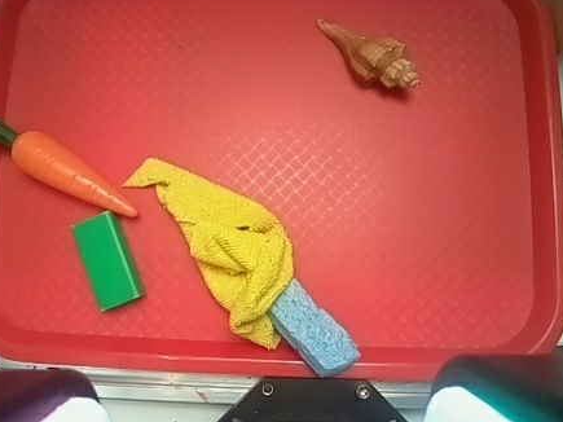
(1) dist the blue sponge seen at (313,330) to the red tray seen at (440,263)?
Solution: 10.4 cm
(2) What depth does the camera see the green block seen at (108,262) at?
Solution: 26.0 cm
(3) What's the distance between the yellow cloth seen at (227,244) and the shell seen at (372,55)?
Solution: 15.6 cm
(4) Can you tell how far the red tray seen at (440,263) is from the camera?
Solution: 29.0 cm
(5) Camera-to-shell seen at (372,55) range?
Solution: 28.8 cm
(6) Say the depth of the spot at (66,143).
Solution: 29.1 cm
